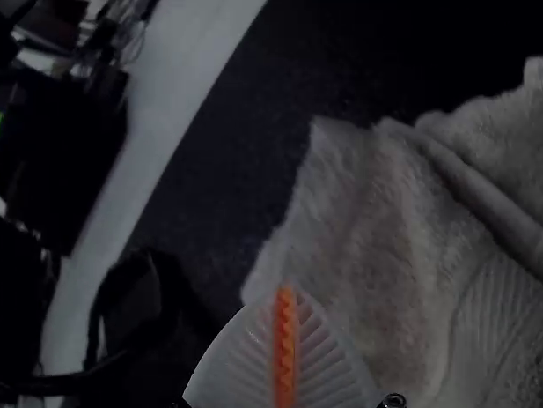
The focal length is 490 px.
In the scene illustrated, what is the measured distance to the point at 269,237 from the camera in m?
0.263

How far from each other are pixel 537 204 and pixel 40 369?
856 millimetres

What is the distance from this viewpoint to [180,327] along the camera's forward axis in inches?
12.42

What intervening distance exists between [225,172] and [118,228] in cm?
28.2

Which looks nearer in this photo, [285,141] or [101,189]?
[285,141]

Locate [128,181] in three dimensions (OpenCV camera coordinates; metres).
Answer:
(-0.183, -0.029, 0.600)

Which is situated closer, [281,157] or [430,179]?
[430,179]

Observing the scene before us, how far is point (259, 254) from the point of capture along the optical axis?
0.268 m

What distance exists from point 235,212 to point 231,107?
100 mm

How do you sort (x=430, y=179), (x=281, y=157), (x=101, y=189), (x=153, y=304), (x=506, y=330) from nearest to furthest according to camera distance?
(x=506, y=330), (x=430, y=179), (x=281, y=157), (x=153, y=304), (x=101, y=189)

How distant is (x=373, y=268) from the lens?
0.177 metres

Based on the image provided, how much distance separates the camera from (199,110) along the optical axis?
427 millimetres

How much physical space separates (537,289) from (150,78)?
68.3cm

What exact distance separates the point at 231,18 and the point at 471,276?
1.370ft

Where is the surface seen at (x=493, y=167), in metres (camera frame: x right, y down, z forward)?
(0.075, -0.013, 0.148)

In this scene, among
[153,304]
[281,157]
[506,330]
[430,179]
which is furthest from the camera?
[153,304]

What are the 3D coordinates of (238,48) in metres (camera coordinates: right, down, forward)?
(-0.029, -0.135, 0.404)

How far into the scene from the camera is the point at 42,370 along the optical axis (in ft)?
2.417

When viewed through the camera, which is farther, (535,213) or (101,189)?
(101,189)

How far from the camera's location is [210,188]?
1.142 feet

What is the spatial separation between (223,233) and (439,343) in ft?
0.621

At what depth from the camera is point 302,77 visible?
0.292 metres

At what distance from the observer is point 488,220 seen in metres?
0.145
